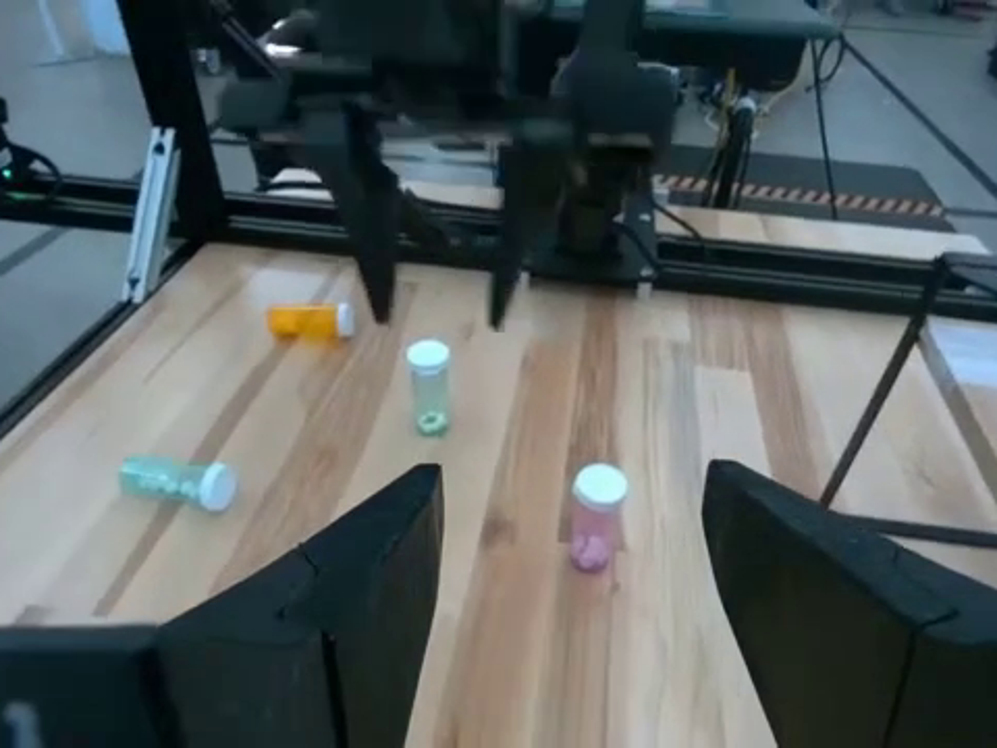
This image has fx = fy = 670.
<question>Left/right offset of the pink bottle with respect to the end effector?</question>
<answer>Right by 3.2 centimetres.</answer>
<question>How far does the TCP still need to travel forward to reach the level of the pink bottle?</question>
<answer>About 20.3 centimetres.</answer>
